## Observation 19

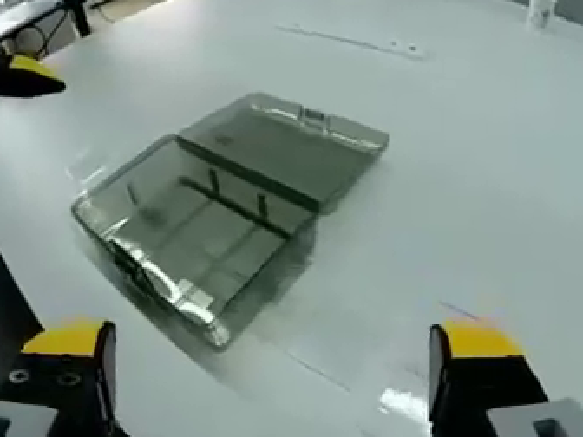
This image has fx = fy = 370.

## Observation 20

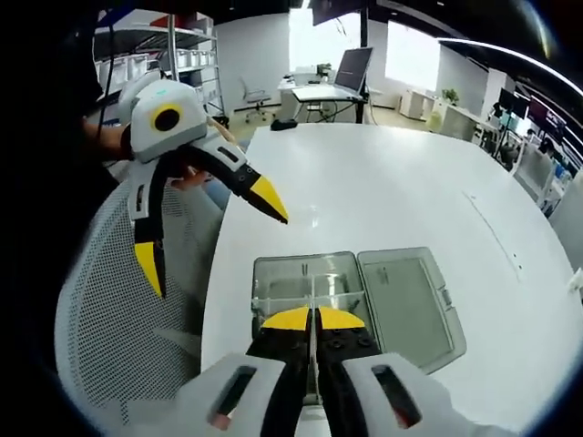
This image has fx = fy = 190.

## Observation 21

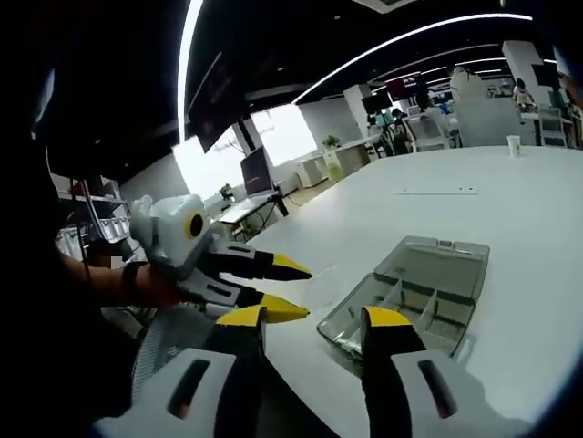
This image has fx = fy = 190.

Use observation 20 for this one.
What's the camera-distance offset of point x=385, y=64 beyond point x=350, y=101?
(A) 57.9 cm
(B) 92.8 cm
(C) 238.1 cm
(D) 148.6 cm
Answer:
C
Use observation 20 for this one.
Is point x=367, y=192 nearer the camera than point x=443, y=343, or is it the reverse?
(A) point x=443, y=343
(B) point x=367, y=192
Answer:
A
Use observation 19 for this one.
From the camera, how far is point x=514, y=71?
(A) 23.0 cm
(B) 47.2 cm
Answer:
B
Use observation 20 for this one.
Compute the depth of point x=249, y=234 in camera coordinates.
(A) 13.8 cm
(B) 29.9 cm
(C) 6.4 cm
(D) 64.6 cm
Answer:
B
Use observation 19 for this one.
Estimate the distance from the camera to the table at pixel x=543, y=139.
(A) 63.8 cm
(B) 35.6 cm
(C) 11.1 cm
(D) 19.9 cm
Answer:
B
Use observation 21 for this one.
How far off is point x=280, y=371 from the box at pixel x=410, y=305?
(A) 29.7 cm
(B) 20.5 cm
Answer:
B
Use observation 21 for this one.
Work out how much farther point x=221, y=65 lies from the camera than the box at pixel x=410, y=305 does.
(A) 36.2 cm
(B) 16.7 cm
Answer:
A
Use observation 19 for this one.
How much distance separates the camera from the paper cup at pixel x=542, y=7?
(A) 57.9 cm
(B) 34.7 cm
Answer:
A
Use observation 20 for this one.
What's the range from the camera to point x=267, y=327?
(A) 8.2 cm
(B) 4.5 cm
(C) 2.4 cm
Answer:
A
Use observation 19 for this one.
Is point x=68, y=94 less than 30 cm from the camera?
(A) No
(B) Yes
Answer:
A
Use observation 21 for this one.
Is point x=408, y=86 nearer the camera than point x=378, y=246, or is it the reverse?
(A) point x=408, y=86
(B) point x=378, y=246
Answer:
B
